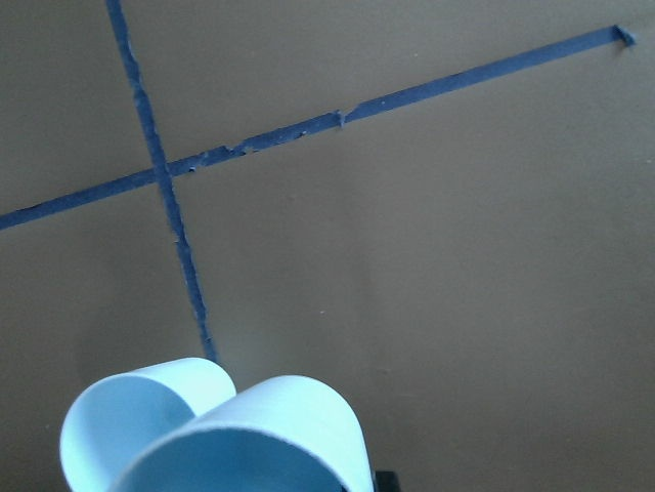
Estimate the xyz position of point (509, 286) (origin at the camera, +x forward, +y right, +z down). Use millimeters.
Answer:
(299, 114, 27)

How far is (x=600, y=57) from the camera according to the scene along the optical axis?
0.966 feet

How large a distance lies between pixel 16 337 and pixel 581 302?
0.38 metres

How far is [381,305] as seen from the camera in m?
0.31

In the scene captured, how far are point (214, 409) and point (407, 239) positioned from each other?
17.7 cm

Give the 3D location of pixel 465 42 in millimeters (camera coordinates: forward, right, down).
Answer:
(302, 87, -129)

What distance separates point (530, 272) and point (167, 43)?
0.28m

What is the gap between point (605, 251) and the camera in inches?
11.58

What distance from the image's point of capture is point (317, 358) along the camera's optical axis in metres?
0.31

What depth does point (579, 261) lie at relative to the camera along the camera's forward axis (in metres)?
0.29

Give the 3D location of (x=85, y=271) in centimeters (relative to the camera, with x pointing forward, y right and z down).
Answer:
(32.2, -16.6, 1.8)

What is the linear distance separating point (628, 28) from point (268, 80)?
0.23m

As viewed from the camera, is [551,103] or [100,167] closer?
[551,103]

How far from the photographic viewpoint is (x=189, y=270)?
316 mm

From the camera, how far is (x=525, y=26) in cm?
29.8

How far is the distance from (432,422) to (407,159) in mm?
169

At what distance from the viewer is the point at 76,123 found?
323mm

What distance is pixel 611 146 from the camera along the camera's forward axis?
0.29 meters

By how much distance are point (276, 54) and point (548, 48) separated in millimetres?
173
